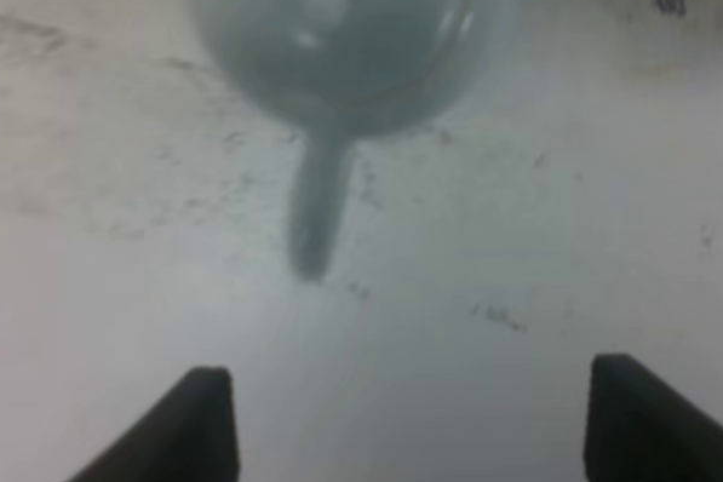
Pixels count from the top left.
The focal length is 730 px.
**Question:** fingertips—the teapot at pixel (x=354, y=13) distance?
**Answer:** 114mm.

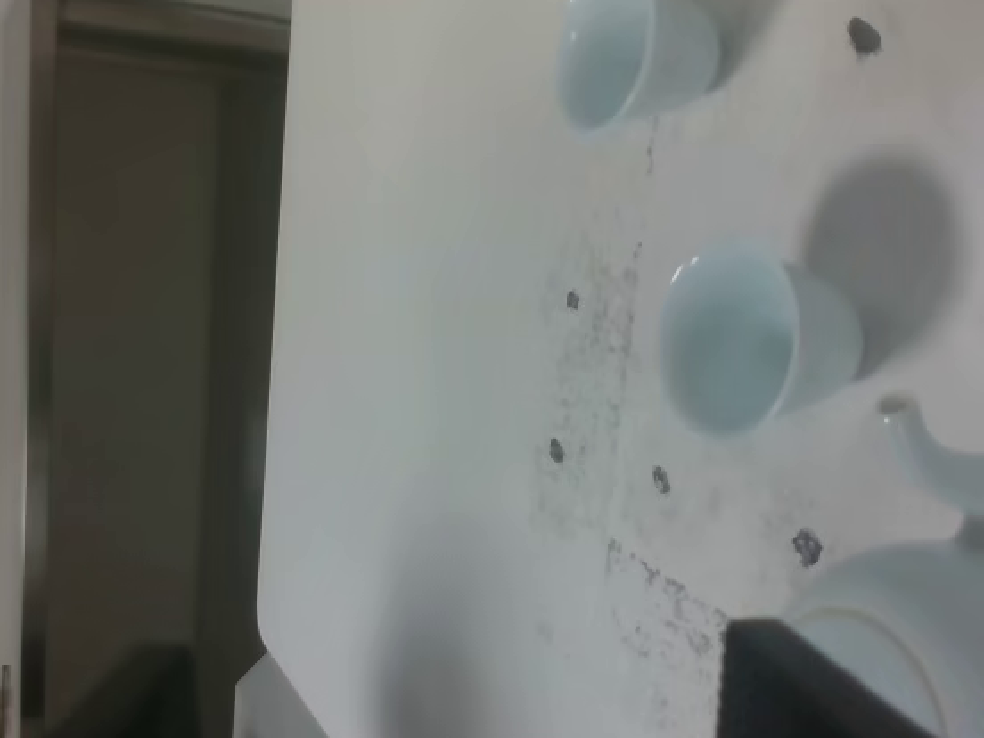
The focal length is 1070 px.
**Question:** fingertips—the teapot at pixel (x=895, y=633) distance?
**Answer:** 119mm.

